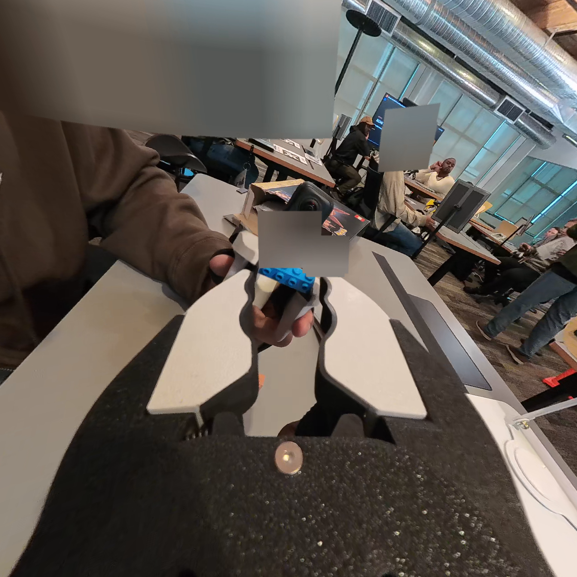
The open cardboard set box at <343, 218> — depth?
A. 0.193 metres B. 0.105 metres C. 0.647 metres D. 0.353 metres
C. 0.647 metres
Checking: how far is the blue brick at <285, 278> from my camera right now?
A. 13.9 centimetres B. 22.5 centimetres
A. 13.9 centimetres
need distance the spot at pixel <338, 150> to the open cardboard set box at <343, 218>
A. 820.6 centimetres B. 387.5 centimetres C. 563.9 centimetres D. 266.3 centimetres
B. 387.5 centimetres
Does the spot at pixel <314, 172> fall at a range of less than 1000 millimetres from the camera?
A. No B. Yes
A. No
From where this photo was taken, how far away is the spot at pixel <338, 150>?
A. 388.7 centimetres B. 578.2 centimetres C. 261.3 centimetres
A. 388.7 centimetres
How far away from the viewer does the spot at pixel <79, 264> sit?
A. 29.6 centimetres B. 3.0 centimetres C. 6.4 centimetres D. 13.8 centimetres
A. 29.6 centimetres
